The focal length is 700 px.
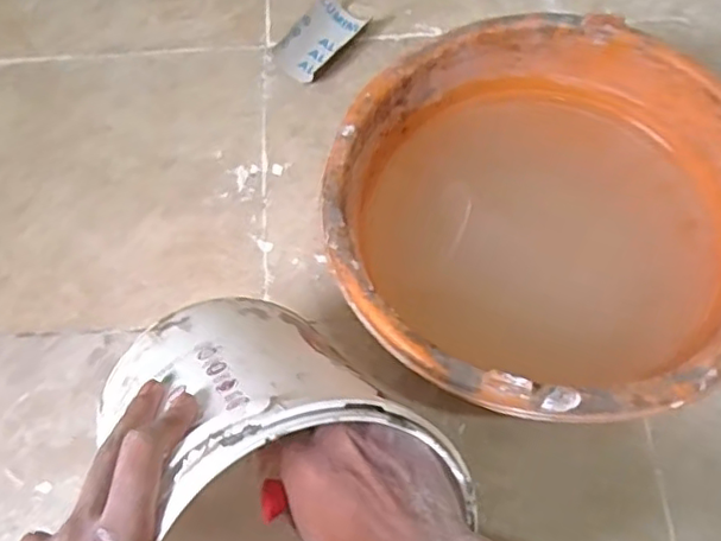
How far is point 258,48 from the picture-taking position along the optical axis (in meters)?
0.695

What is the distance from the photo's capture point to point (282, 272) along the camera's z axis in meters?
0.606

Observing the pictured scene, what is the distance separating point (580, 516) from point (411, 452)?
229mm

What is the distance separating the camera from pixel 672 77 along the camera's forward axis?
1.533 ft

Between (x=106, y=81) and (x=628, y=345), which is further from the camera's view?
(x=106, y=81)

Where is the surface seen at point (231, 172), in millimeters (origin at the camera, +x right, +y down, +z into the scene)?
(-119, -90, 636)

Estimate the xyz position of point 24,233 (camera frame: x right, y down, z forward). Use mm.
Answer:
(-302, -34, 618)

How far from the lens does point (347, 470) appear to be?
1.107 ft

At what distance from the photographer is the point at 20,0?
71.4 cm

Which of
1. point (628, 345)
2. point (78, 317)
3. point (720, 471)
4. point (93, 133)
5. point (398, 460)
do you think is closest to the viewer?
point (398, 460)

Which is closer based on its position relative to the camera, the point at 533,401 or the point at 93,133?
the point at 533,401

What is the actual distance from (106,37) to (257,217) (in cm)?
26.0

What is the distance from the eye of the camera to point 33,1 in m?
0.711

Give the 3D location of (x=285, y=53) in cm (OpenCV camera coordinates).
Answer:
(-7.3, -21.2, 68.3)

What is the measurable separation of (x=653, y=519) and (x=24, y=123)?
0.643m

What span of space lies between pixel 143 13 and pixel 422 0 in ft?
0.942

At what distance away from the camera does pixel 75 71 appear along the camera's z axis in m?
0.679

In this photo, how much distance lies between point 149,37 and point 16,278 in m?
0.277

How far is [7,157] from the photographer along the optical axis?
2.111 ft

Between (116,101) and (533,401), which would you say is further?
(116,101)

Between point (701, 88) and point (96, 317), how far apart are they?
1.606 feet

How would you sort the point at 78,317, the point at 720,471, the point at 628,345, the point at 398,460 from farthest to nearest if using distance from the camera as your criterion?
the point at 78,317
the point at 720,471
the point at 628,345
the point at 398,460

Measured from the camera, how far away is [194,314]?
0.449 metres
